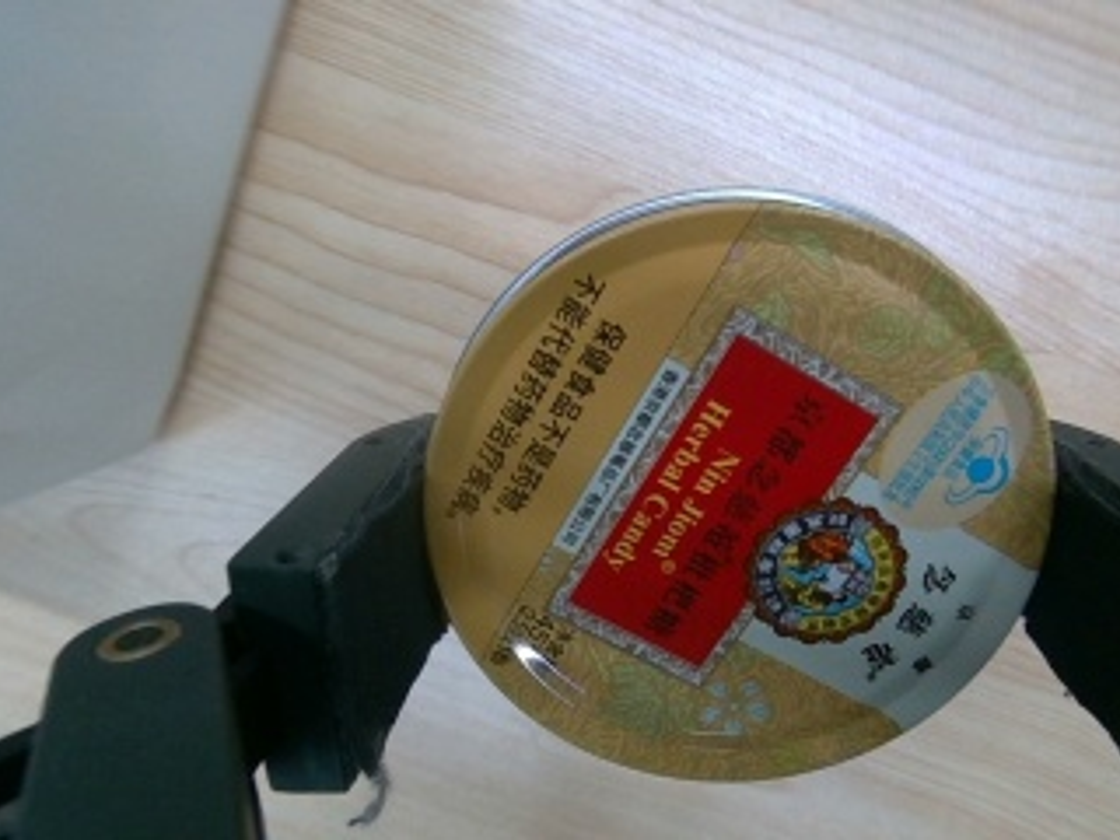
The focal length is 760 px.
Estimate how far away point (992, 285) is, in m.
0.185
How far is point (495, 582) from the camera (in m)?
0.075
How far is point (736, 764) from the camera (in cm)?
8.2
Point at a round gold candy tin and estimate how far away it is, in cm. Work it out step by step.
Location: (740, 491)
Endpoints: (428, 486), (1051, 486)
Size in the image = 1051 − 428 = 623 px
True size ≈ 6.0 cm
Depth = focal length × true size / size in the image = 760 × 6.0 / 623 = 7.3 cm
